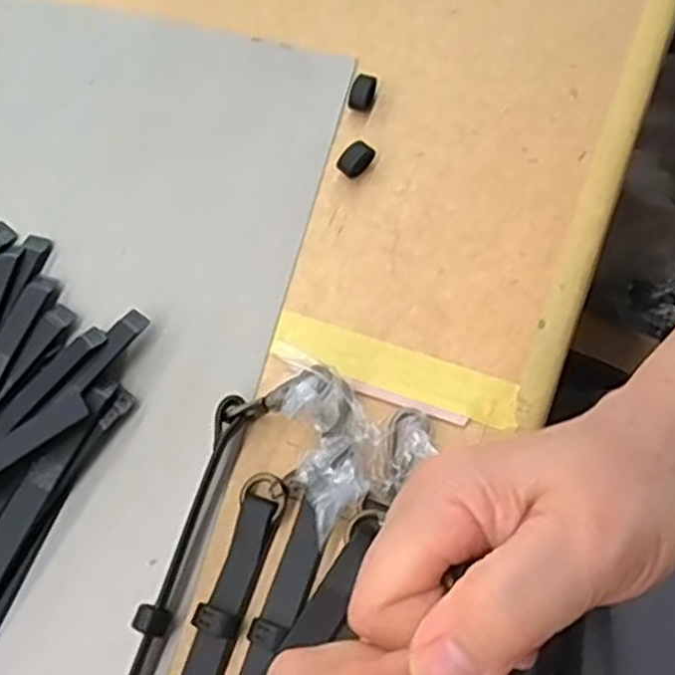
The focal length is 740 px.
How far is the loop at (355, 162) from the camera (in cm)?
39.3
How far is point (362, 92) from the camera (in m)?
0.403
